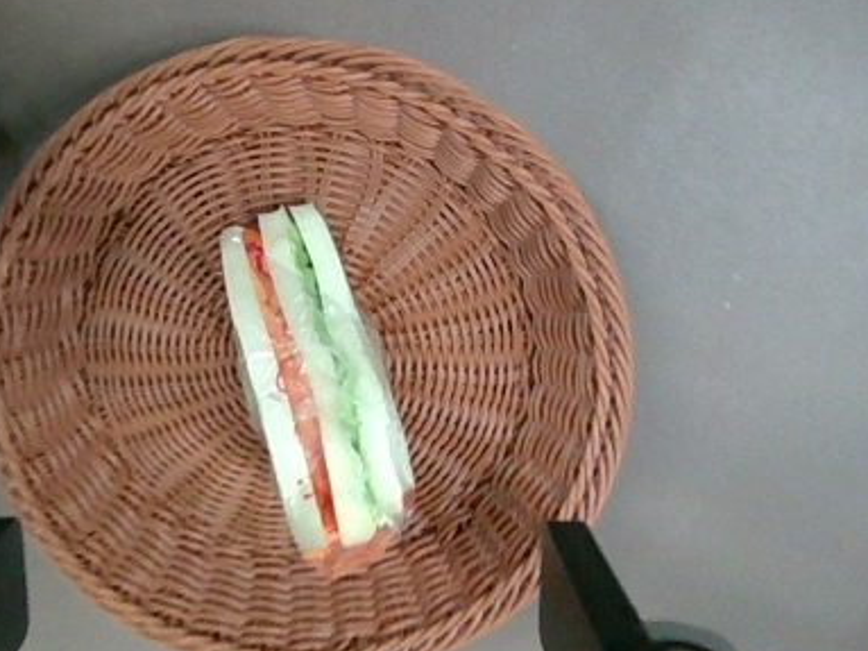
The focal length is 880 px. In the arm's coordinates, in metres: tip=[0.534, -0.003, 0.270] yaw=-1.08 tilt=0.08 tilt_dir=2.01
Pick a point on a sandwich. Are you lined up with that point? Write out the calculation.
Sandwich: pixel (316, 377)
Going straight down, the gripper lands at: (367, 278)
Offset right in the picture ≈ -0.016 m
Offset up in the picture ≈ -0.026 m
Picture right, in the arm's axes = (cos(yaw), sin(yaw)) = (cos(-1.08), sin(-1.08)) = (0.471, -0.882)
Picture up, in the arm's axes = (-sin(yaw), cos(yaw)) = (0.882, 0.471)
Move = offset right × picture right + offset up × picture up = -0.016 × (0.471, -0.882) + (-0.026) × (0.882, 0.471) = (-0.030, 0.002) m
Goal = tip + move = (0.534, -0.003) + (-0.030, 0.002) = (0.504, -0.001) m
Length of the move = √((-0.030)² + 0.002²) = 0.030 m
Lined up (within 0.02 m)? 0.030 ≥ 0.02, so no
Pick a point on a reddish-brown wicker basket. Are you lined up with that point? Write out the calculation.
Reddish-brown wicker basket: pixel (130, 461)
Going straight down, the gripper lands at: (367, 278)
Offset right in the picture ≈ -0.122 m
Offset up in the picture ≈ -0.096 m
Picture right, in the arm's axes = (cos(yaw), sin(yaw)) = (cos(-1.08), sin(-1.08)) = (0.471, -0.882)
Picture up, in the arm's axes = (-sin(yaw), cos(yaw)) = (0.882, 0.471)
Move = offset right × picture right + offset up × picture up = -0.122 × (0.471, -0.882) + (-0.096) × (0.882, 0.471) = (-0.142, 0.062) m
Goal = tip + move = (0.534, -0.003) + (-0.142, 0.062) = (0.392, 0.059) m
Length of the move = √((-0.142)² + 0.062²) = 0.155 m
Lined up (within 0.02 m)? 0.155 ≥ 0.02, so no
